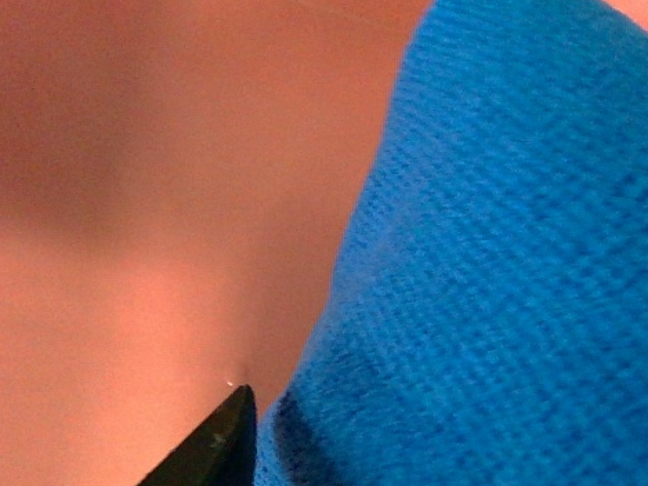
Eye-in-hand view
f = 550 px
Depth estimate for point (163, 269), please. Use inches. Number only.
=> 8.3
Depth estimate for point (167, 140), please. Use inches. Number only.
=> 8.6
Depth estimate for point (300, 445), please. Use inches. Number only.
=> 3.5
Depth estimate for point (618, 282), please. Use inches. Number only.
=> 2.4
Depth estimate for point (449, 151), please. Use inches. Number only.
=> 3.2
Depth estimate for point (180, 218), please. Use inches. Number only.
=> 8.4
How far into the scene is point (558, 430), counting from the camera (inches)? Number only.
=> 2.4
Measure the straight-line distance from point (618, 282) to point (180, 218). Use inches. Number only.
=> 7.0
